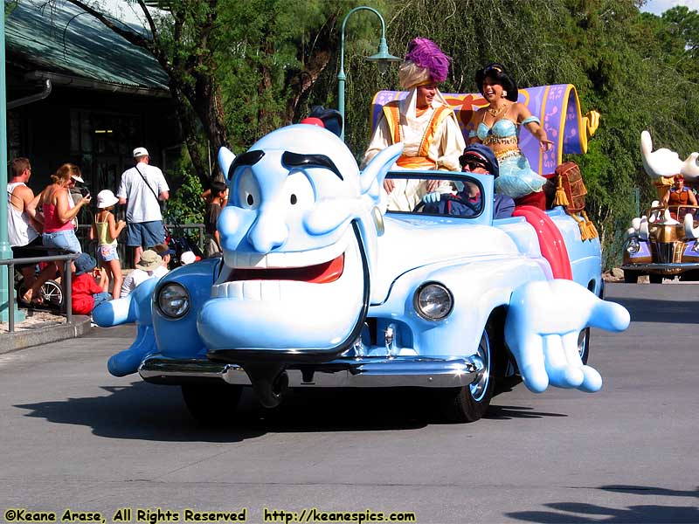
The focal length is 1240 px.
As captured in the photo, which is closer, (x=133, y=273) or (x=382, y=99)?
(x=382, y=99)

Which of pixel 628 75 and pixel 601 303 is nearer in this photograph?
pixel 601 303

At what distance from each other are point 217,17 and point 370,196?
12507mm

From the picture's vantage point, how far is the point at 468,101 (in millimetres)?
11477

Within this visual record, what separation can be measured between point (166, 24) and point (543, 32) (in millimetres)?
11620

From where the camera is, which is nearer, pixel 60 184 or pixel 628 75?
pixel 60 184

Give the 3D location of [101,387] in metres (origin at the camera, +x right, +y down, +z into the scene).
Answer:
(-1.96, 0.99, 9.83)

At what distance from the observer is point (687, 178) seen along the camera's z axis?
82.3 feet

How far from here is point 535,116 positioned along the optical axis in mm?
11047

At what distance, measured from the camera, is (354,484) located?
5957 millimetres

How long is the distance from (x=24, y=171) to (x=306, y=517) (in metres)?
10.8

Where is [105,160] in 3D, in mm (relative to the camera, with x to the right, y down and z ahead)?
(-4817, -2008, 24516)

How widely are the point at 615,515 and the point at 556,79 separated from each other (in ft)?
78.5

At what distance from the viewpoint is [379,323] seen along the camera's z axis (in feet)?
24.3

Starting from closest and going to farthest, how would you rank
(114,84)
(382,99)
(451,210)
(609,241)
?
(451,210), (382,99), (114,84), (609,241)

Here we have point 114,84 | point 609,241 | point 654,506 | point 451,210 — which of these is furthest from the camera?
point 609,241

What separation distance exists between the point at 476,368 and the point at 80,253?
8.38 metres

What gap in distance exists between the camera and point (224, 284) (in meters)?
6.95

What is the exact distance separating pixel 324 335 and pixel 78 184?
15.7 metres

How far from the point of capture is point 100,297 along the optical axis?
15.4m

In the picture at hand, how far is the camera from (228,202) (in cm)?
734

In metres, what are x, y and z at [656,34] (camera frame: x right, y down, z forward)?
(17.44, -12.92, 70.56)

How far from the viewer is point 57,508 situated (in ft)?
18.1
